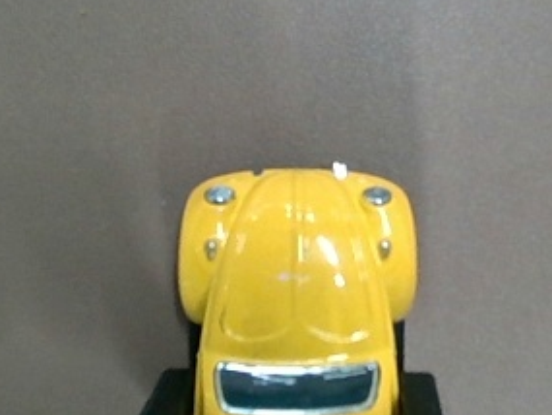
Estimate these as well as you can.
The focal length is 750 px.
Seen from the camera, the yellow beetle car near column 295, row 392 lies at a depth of 14 centimetres.
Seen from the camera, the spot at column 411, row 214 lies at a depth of 15 centimetres.
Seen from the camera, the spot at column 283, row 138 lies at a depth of 16 centimetres.
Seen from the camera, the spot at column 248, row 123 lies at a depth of 16 centimetres.
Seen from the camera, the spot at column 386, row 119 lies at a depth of 16 centimetres.
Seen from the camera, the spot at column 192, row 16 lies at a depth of 16 centimetres.
